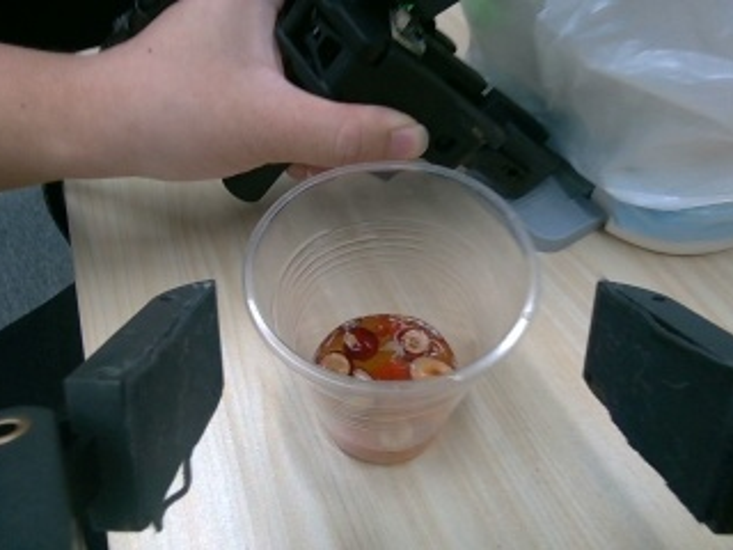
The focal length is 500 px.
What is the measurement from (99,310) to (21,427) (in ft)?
0.60

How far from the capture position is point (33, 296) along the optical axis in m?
1.00

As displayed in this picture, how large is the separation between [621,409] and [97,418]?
8.5 centimetres

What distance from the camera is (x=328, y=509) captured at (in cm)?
17.4

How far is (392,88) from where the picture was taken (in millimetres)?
176

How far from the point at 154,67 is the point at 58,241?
3.611 feet

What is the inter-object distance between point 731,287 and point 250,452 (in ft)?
0.72

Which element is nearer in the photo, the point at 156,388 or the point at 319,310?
the point at 156,388

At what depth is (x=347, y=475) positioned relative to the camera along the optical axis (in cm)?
18.1

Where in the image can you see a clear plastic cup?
(392, 310)

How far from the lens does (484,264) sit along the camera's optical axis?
14.6cm

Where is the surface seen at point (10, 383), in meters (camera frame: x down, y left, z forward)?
(0.064, 0.211, 0.289)

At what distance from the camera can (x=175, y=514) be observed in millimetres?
174

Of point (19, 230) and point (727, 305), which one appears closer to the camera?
point (727, 305)

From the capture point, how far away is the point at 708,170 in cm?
18.3

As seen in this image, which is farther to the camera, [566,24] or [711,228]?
[711,228]

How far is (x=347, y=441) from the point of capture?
0.17 m

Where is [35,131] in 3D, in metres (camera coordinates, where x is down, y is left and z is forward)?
(-0.050, 0.115, 0.170)
